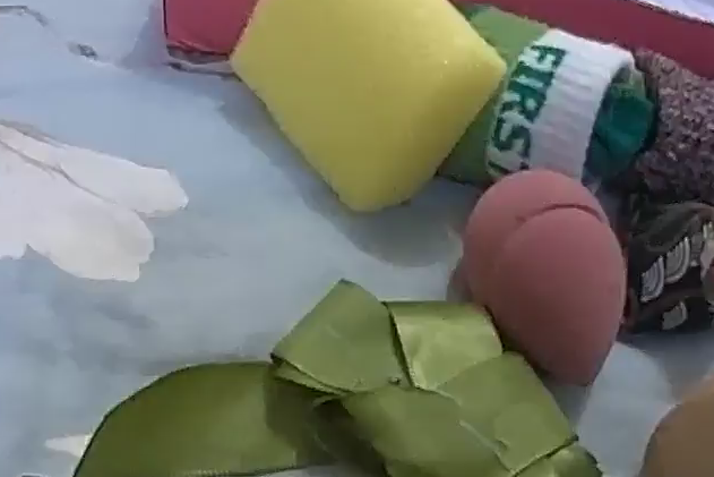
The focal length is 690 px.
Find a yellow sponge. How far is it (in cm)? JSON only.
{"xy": [364, 66], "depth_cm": 17.1}
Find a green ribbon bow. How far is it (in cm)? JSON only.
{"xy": [415, 393], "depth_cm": 14.1}
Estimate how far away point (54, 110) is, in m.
0.196
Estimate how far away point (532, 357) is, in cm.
15.6
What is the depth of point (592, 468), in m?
0.139
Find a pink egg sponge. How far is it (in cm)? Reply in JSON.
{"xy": [541, 249], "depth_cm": 15.0}
